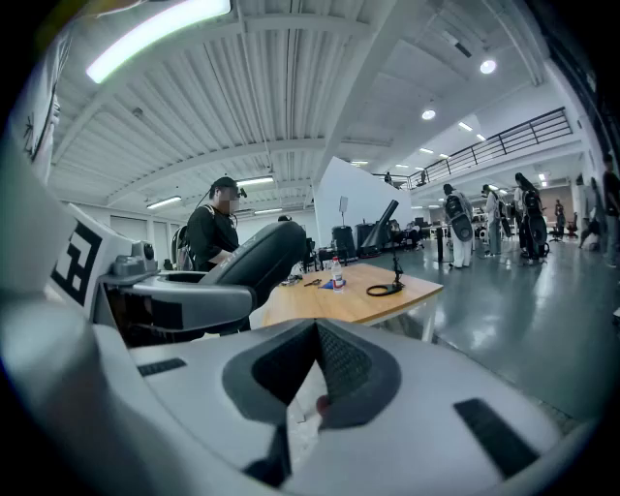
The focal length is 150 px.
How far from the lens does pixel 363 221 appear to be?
451.1 centimetres

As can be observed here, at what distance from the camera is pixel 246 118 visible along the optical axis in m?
1.594

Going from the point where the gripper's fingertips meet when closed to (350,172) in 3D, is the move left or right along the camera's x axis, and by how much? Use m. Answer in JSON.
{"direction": "right", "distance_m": 1.216}

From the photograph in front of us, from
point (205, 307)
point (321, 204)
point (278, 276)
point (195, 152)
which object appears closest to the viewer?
point (205, 307)

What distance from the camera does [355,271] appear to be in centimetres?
135.4

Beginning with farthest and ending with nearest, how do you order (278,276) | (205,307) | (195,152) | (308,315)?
(195,152) → (308,315) → (278,276) → (205,307)

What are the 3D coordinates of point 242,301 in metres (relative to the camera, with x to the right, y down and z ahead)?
(-0.057, 0.045, 0.109)

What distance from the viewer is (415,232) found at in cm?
439.9

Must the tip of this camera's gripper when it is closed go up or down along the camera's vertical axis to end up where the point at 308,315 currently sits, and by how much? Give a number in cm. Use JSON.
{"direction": "down", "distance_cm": 28.5}

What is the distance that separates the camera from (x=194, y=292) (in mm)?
89

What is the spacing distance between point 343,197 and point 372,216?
1.515m

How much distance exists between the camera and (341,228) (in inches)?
160.51

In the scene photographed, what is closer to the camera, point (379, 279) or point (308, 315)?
point (308, 315)

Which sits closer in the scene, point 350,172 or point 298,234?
point 298,234

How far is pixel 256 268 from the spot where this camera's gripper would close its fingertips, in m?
0.063

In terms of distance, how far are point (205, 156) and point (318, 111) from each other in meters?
2.106

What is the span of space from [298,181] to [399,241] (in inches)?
150.76

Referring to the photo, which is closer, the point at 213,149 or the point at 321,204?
the point at 213,149

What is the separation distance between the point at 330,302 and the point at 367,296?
21.1 cm

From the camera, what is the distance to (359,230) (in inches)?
171.41

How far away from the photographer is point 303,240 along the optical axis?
0.176 m

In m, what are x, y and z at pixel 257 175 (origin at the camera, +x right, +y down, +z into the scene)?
(-1.444, -1.842, 3.448)

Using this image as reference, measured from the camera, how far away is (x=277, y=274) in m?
0.149

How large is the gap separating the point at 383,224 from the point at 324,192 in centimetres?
366.7

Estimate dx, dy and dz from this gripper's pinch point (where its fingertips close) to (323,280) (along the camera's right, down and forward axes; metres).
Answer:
(0.094, 0.233, 1.111)

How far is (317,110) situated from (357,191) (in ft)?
10.250

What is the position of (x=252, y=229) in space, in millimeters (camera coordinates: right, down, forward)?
(-2154, -627, 4968)
